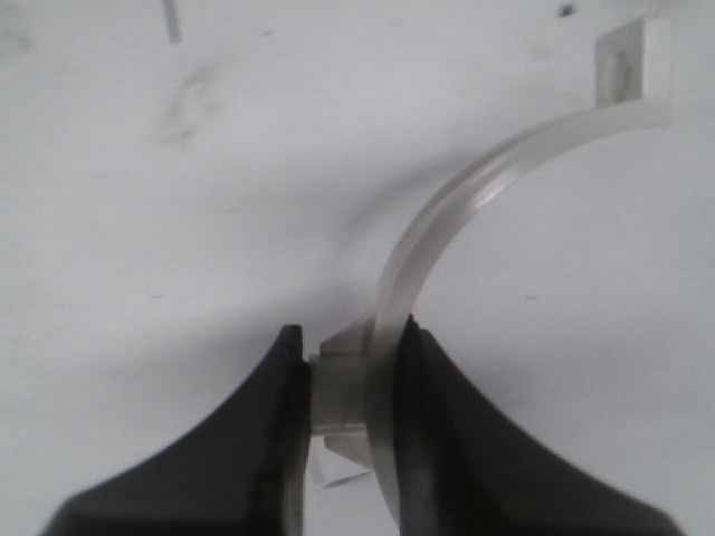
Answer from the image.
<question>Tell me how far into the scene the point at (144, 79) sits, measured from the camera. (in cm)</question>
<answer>Looks like 19.9 cm.</answer>
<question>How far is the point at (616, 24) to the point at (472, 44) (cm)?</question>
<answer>About 5.7 cm apart.</answer>
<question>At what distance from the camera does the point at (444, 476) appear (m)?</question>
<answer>Its depth is about 0.083 m.</answer>
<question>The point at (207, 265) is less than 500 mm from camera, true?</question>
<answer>Yes</answer>
